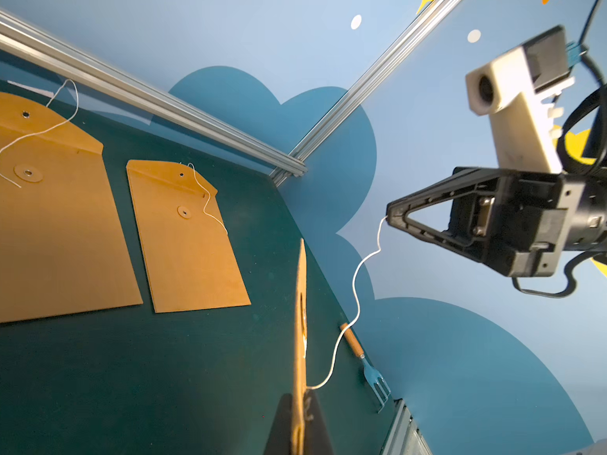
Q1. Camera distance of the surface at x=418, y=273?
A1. About 25.9 inches.

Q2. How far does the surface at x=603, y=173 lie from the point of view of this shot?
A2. The camera is 7.9 inches from the surface at x=603, y=173.

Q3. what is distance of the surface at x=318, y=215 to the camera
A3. 31.2 inches.

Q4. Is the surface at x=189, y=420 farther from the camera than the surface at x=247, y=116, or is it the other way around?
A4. The surface at x=247, y=116, by depth.

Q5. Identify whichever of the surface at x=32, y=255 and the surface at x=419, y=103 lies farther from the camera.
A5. Farther: the surface at x=419, y=103

